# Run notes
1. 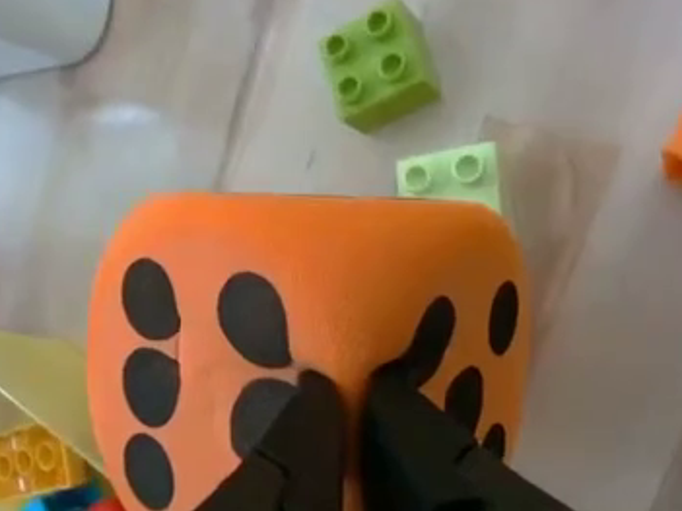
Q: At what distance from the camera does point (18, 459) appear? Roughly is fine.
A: 27 centimeters
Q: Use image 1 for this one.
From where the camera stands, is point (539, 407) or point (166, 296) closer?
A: Point (166, 296)
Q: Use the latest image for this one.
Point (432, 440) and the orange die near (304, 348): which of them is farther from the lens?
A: The orange die near (304, 348)
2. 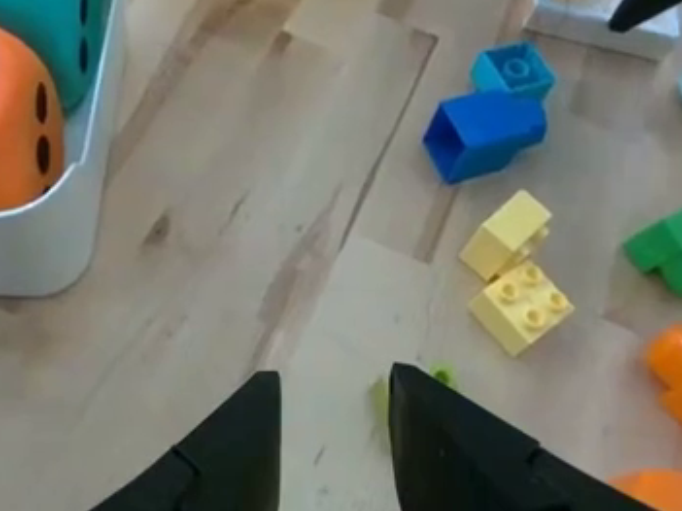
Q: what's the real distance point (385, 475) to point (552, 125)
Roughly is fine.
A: 23 centimeters
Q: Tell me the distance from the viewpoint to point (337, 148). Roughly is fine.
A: 34 centimeters
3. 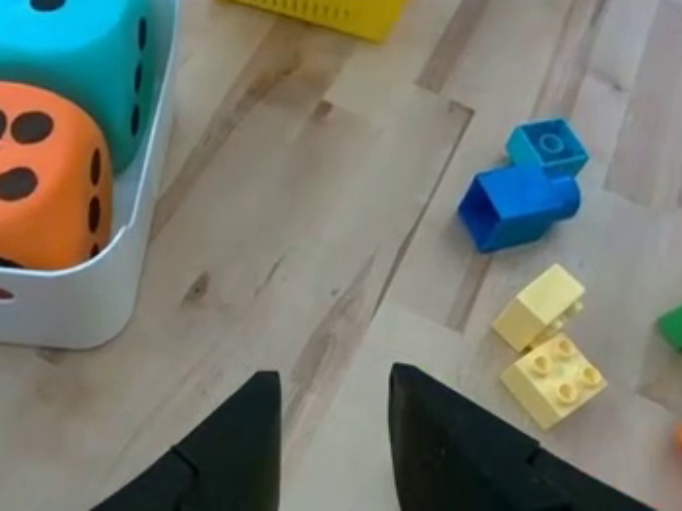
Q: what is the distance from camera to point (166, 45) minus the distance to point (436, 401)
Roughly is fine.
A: 24 centimeters
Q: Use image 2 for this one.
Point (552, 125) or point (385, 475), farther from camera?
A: Point (552, 125)
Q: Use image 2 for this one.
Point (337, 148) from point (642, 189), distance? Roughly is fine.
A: 17 centimeters
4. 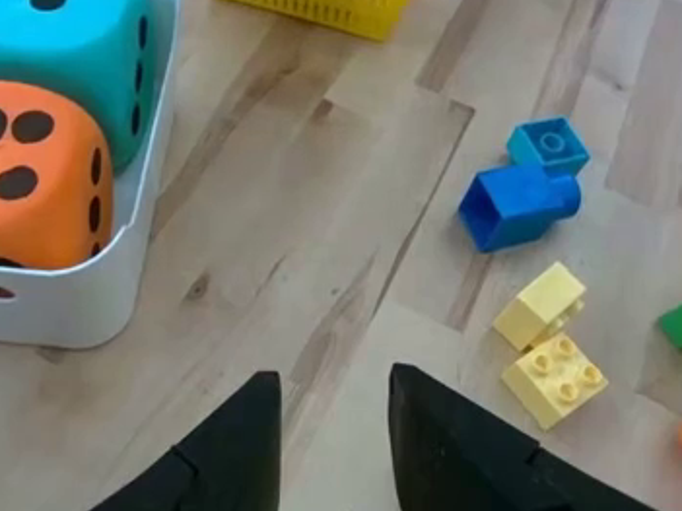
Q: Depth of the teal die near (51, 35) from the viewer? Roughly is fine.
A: 27 centimeters
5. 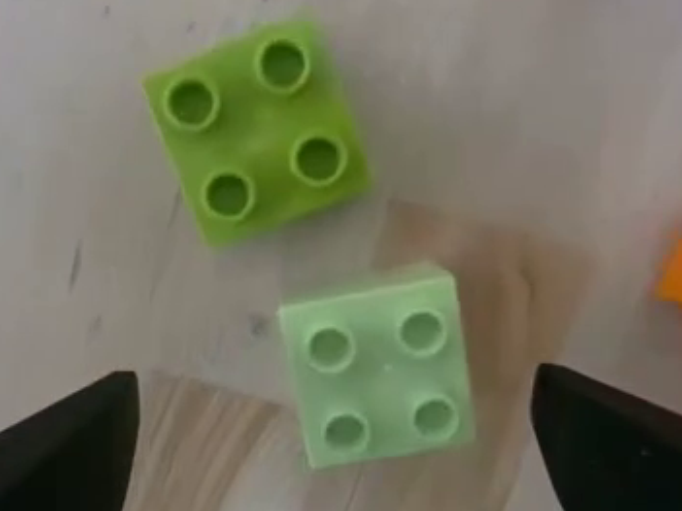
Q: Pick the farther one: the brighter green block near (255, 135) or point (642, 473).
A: The brighter green block near (255, 135)
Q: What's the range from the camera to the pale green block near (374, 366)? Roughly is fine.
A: 11 centimeters
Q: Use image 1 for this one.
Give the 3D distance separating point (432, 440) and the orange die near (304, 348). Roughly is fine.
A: 3 centimeters
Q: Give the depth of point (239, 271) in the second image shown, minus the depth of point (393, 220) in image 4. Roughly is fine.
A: -6 centimeters
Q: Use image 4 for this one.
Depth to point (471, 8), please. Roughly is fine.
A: 47 centimeters
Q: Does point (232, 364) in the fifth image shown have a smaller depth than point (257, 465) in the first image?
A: No
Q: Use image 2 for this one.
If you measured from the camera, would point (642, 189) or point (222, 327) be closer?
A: Point (222, 327)
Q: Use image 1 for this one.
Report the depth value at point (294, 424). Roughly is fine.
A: 8 centimeters
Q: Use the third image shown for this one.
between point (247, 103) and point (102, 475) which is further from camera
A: Point (247, 103)
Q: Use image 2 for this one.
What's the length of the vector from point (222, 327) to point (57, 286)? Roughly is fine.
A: 8 centimeters
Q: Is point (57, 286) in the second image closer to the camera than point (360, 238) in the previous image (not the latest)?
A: Yes
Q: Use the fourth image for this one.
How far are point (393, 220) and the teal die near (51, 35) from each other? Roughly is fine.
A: 19 centimeters
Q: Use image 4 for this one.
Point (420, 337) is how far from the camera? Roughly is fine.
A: 32 centimeters
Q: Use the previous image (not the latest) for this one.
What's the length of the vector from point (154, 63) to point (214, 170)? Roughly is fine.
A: 6 centimeters
